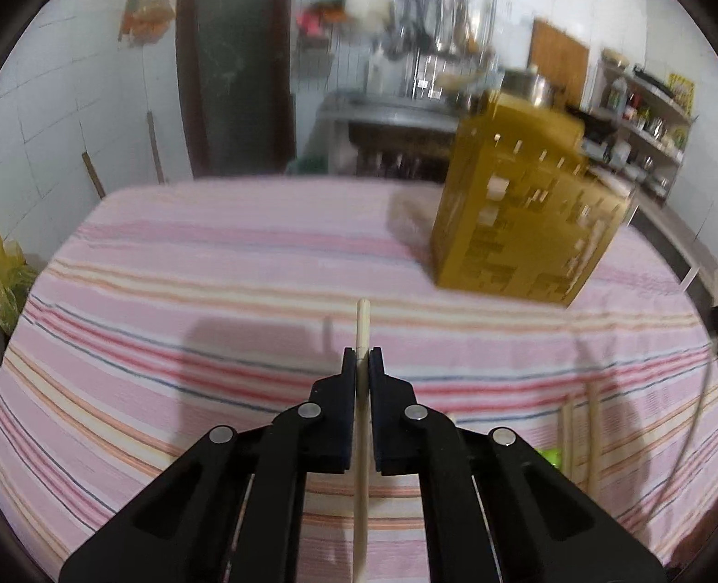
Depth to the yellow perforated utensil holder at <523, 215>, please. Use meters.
Approx. 0.178 m
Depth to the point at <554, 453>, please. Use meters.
Approx. 0.130 m
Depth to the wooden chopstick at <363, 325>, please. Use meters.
Approx. 0.136 m
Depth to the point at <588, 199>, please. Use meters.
Approx. 0.154 m
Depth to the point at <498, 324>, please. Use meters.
Approx. 0.210 m
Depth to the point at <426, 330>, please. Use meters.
Approx. 0.203 m
